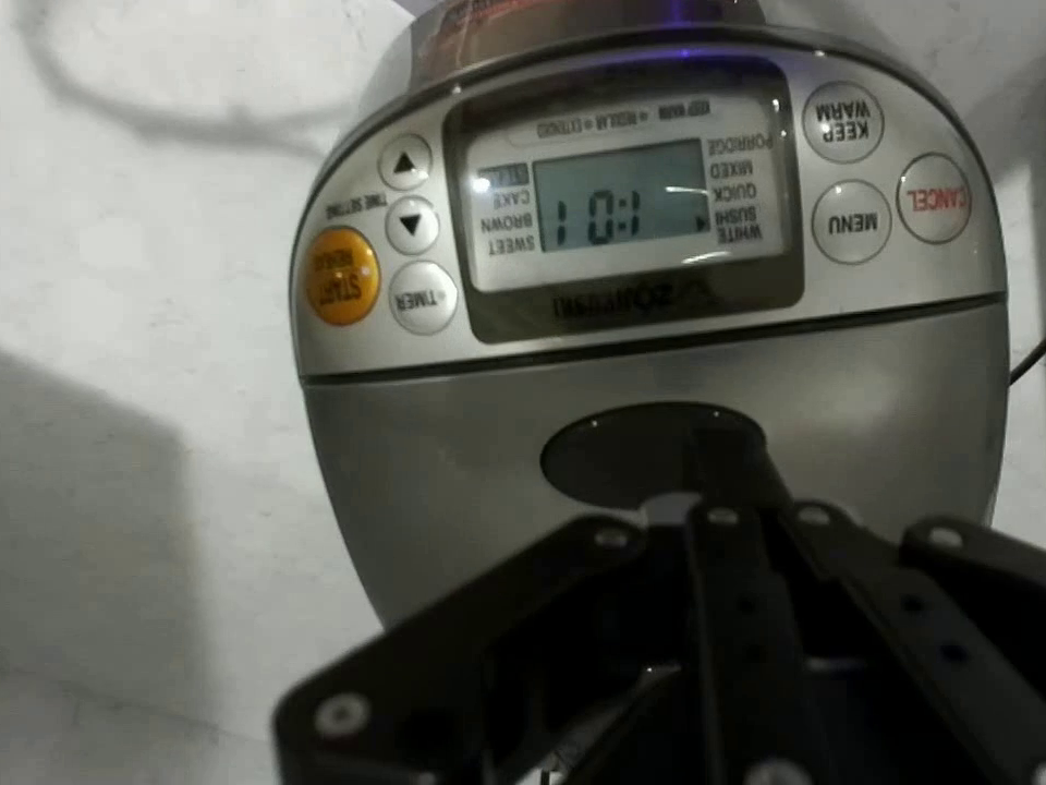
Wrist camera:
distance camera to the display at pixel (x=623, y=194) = 0.212 m
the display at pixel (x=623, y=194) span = 0.045 m
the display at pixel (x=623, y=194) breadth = 0.024 m
